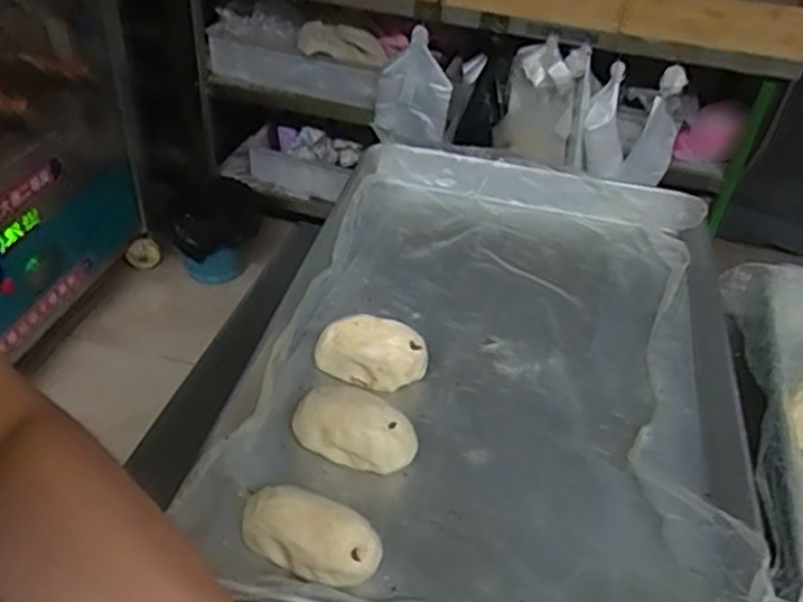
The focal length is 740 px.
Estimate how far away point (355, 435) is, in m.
0.572
